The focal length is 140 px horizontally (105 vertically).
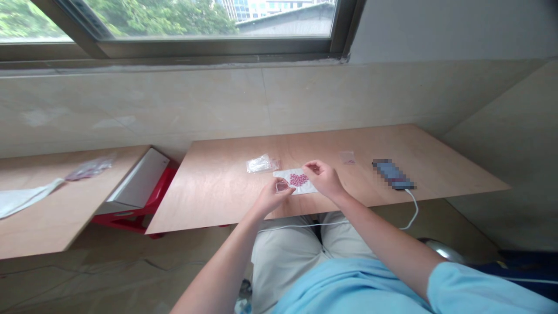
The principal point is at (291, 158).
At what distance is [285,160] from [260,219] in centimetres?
33.2

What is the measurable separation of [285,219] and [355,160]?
1.366ft

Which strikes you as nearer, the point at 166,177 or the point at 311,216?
the point at 311,216

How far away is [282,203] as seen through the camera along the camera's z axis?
463mm

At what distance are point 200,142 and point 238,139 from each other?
7.16 inches

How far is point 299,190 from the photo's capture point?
501 mm

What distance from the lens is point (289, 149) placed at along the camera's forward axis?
66.4cm

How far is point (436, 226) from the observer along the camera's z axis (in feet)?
3.03

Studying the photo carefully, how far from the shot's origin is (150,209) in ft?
2.02

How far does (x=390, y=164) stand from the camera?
59.2 centimetres

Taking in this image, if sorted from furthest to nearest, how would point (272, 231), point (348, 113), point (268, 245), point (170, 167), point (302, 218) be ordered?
1. point (170, 167)
2. point (348, 113)
3. point (302, 218)
4. point (272, 231)
5. point (268, 245)

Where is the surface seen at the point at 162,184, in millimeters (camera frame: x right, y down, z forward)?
(-622, 164, 686)

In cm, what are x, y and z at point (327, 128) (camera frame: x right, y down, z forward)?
(19.6, -21.1, 75.4)

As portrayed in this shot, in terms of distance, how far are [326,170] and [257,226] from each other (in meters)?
0.23

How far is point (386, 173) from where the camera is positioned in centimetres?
55.2

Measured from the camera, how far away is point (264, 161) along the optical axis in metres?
0.57

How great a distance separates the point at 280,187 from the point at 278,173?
120 millimetres

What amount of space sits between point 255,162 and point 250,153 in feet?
0.32

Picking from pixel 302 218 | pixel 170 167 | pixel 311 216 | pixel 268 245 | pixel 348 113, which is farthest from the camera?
pixel 170 167

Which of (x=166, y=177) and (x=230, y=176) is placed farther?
(x=166, y=177)

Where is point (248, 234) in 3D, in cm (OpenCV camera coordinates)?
(-9.2, 21.7, 30.8)

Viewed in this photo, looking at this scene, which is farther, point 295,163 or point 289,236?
point 295,163

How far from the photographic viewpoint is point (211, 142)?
0.70 meters
